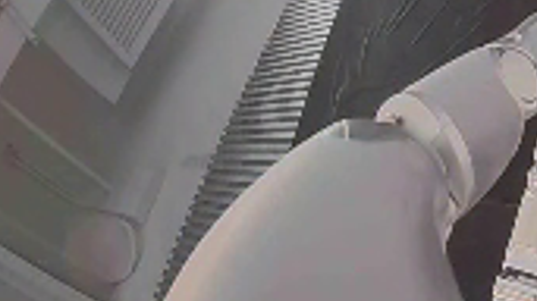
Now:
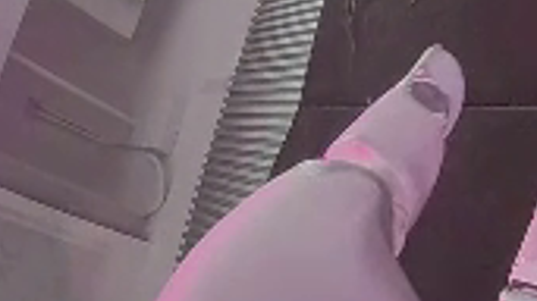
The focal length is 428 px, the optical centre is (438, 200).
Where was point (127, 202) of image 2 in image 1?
[96, 266]
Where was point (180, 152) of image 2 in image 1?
[154, 223]
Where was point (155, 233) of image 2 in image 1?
out of view
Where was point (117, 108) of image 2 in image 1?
[96, 170]
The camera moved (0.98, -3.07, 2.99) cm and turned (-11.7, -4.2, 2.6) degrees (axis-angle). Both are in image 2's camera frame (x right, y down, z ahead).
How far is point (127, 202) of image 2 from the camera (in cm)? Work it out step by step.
Match in image 1: (96, 266)
Lens distortion: too large to triangulate
Depth by eye ~ 148.6 cm
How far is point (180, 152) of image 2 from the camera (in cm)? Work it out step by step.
Match in image 1: (154, 223)
Lens distortion: too large to triangulate
Depth by eye ~ 159.5 cm
